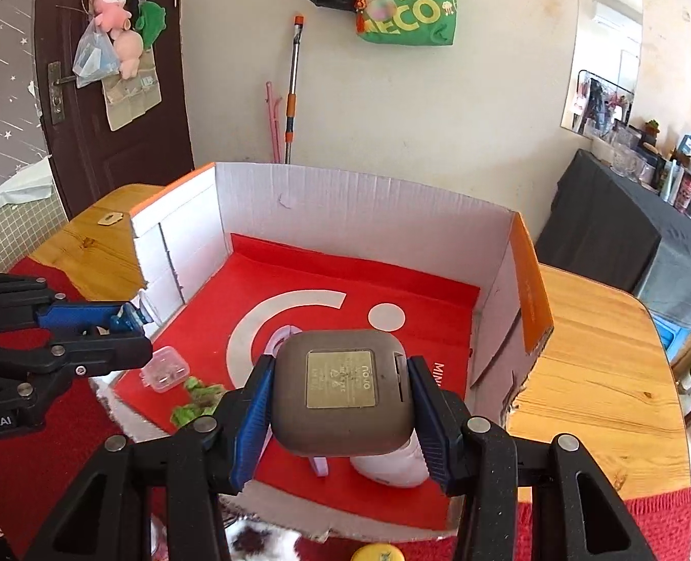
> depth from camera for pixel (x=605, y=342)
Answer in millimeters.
243 mm
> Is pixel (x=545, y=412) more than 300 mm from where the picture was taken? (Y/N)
N
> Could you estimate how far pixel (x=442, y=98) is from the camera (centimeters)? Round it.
100 cm
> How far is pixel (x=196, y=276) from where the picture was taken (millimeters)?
279 mm
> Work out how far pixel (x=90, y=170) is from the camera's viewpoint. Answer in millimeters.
926 mm
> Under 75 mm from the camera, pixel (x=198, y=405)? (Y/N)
N
